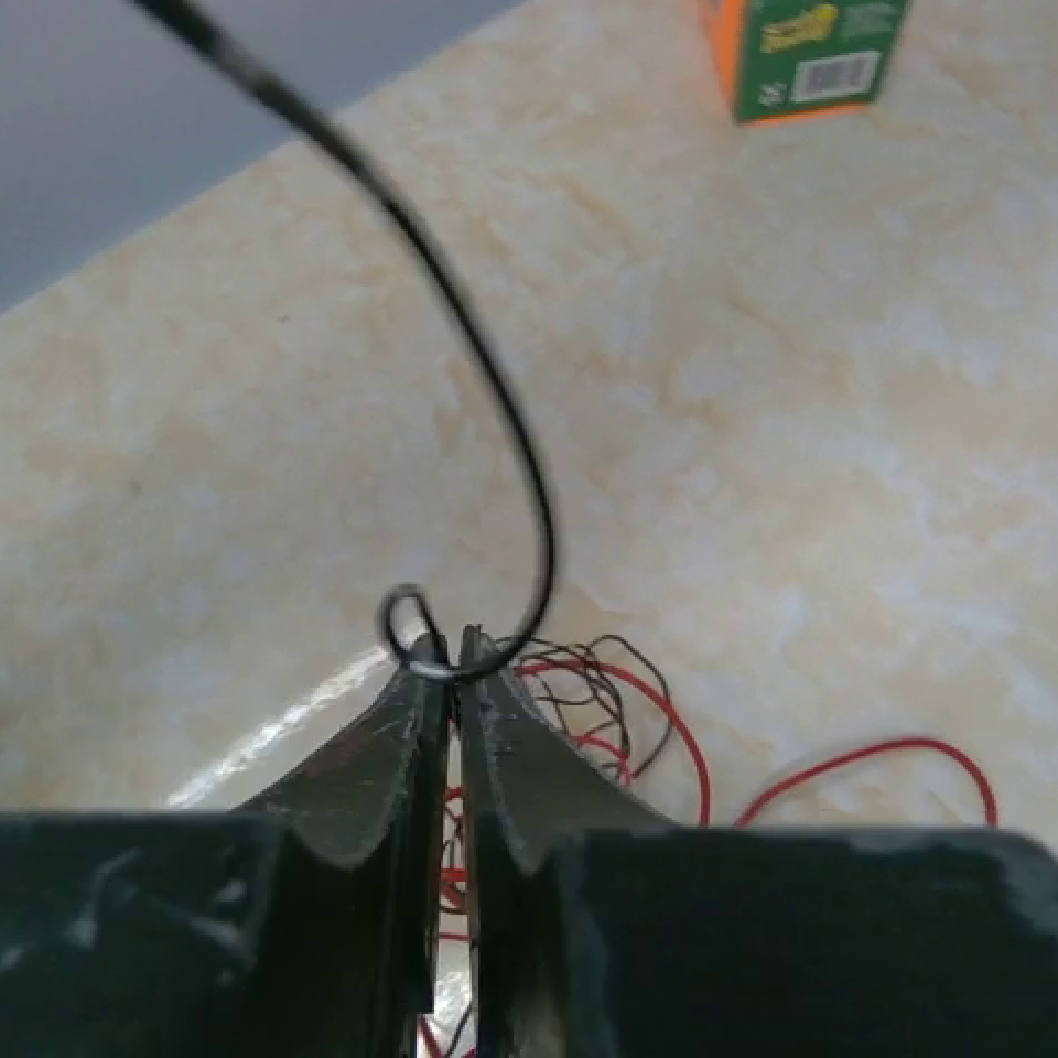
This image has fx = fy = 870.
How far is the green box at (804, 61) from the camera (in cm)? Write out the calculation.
Physical size ~ 8.0 cm
Opposite edges: (717, 61), (889, 61)
Apparent size = 889 - 717 = 172 px
Distance from the camera = focal length * physical size / apparent size = 870 * 8.0 / 172 = 40.5 cm
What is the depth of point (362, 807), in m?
0.077
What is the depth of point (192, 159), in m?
0.489
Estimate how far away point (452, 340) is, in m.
0.410
